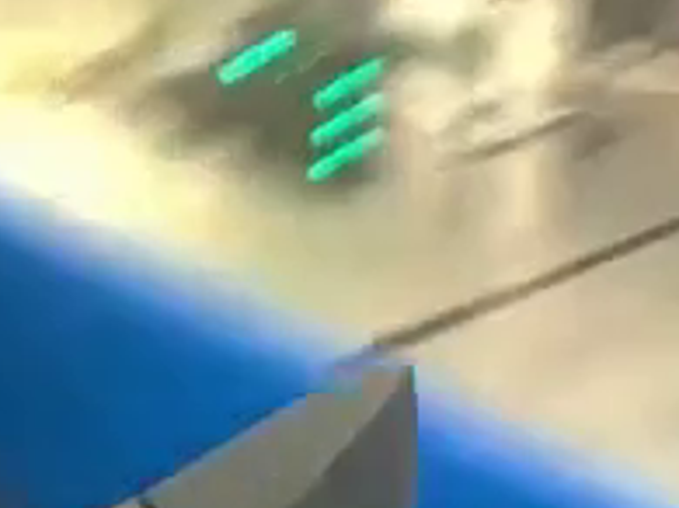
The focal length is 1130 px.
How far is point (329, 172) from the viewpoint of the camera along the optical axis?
3.81m

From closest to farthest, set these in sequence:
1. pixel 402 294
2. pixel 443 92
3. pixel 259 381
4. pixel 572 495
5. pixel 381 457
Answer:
pixel 381 457, pixel 572 495, pixel 259 381, pixel 402 294, pixel 443 92

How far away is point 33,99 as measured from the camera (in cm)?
426.4

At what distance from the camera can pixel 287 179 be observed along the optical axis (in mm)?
3752

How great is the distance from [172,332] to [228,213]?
116.70 inches

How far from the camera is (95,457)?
55.9 cm

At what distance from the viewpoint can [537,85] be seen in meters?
3.94

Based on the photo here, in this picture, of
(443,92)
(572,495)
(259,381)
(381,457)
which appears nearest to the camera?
(381,457)

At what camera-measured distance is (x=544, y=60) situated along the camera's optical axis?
3902 mm

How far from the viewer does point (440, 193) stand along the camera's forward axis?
3.75 m

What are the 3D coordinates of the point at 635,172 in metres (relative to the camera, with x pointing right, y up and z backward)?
(1.101, 0.306, -4.090)

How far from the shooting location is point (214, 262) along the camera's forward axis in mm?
3131

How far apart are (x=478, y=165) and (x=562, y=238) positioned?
652 mm

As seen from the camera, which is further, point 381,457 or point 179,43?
point 179,43

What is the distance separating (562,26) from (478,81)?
39.7 centimetres

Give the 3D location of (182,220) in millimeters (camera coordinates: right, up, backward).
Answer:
(-425, 96, -3372)

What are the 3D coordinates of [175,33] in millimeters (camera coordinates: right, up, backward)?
(-552, 781, -4166)

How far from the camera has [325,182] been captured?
12.319 ft

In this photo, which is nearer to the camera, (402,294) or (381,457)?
(381,457)

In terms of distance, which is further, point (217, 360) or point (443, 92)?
point (443, 92)

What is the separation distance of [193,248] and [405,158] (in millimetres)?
983

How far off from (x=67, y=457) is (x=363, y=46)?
3347mm

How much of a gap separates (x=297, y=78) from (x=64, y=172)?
0.81 meters
